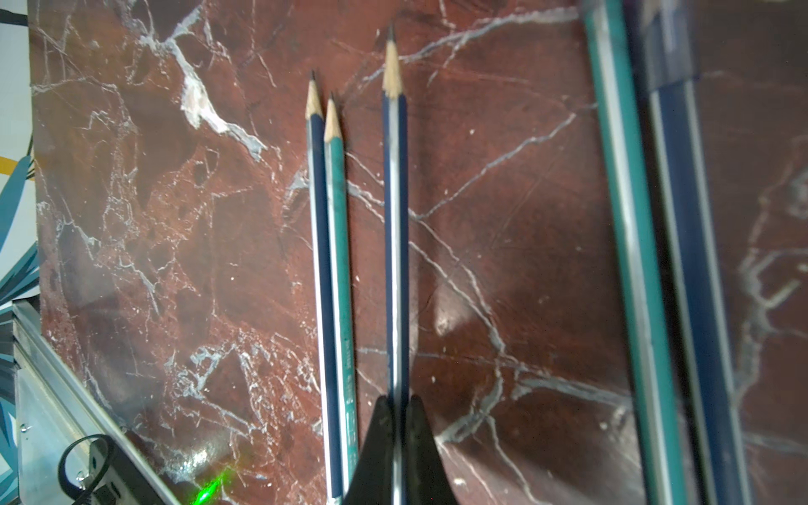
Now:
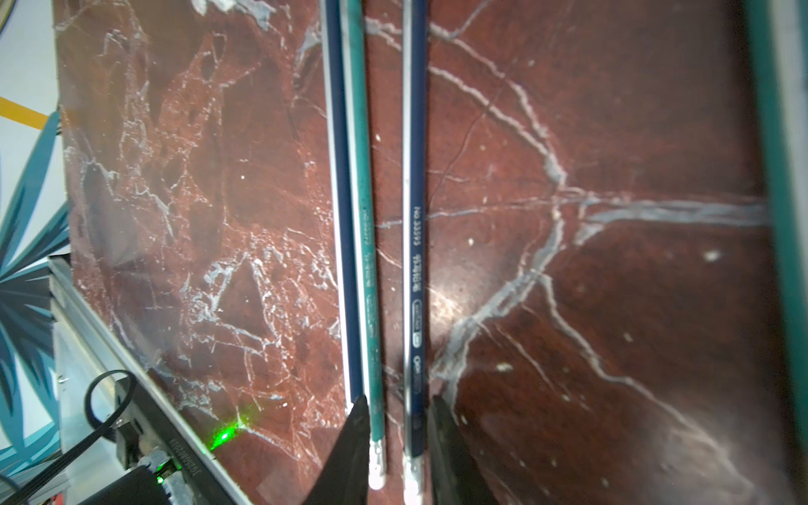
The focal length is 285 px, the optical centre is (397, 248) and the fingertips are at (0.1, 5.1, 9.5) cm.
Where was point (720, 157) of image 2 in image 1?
[607, 358]
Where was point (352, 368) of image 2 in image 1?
[333, 464]
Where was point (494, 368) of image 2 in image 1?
[452, 482]
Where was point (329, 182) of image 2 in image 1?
[314, 303]
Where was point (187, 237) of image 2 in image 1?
[174, 318]
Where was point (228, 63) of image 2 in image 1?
[220, 177]
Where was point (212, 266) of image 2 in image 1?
[199, 349]
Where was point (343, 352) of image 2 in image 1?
[325, 448]
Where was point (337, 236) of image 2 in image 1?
[321, 349]
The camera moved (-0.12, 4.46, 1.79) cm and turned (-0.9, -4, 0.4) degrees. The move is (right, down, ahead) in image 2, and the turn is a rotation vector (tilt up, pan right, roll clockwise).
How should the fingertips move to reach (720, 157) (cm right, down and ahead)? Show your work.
In image 1: (607, 358)
Lens distortion: small
Without the rotation = (607, 358) rotated by (0.9, 4, -0.4) degrees = (639, 357)
Parallax in y = 357 − 157 = 200 px
Pixels from centre = 357 − 248 = 109 px
Depth = (focal length × move down − pixels from centre × move ahead) / parallax = (285 × 4.46 − 109 × 1.79) / 200 = (1271.1 − 195.11) / 200 = 1075.99 / 200 = 5.4 cm
Right of the camera = (x − centre x) × depth / focal length = (720 − 397) × 5.4 / 285 = 6.1 cm
Down from the camera = (y − centre y) × depth / focal length = (157 − 248) × 5.4 / 285 = -1.7 cm
Offset = (right, down, depth) − fingertips = (6.1, -1.7, 5.4) − (0.1, 5.1, 9.5) = (6.0, -6.8, -4.1) cm
Between the fingers? no
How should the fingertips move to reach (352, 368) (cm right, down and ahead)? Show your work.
In image 1: (333, 464)
Lens distortion: small, but non-square pixels can throw off triangulation
Depth ≈ 10.7 cm
Right of the camera ≈ -1.7 cm
Down from the camera ≈ 4.2 cm
Offset = (right, down, depth) − fingertips = (-1.7, 4.2, 10.7) − (0.1, 5.1, 9.5) = (-1.8, -0.9, 1.2) cm
Between the fingers? maybe
